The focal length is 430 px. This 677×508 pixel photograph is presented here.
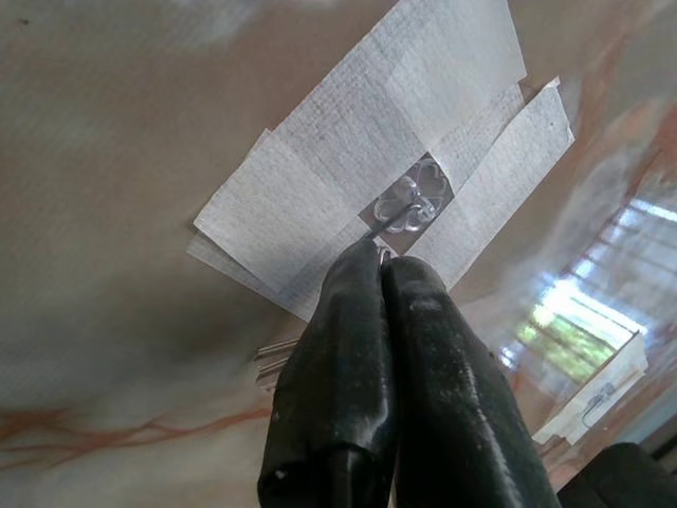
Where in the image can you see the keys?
[273, 366]

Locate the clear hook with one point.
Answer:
[412,201]

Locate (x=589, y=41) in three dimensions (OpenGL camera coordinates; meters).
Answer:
(0.071, 0.058, -0.121)

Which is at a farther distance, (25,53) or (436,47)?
(436,47)

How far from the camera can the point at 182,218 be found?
91 millimetres

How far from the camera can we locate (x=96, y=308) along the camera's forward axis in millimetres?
92

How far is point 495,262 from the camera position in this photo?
15.7cm

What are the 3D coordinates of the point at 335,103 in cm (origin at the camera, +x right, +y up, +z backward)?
(-0.1, 3.2, -9.5)

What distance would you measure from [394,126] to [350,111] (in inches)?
0.52

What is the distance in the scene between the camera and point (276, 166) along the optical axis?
0.315 feet

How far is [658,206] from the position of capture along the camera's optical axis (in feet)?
0.663

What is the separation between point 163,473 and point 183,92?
11.4 cm

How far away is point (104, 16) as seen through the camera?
68 millimetres

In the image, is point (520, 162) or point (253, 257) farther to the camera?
point (520, 162)

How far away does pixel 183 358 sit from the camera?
0.110 meters

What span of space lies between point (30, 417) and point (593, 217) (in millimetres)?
199

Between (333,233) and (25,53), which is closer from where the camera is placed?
(25,53)

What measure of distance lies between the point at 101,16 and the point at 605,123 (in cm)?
15.0

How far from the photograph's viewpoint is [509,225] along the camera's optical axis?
0.487ft
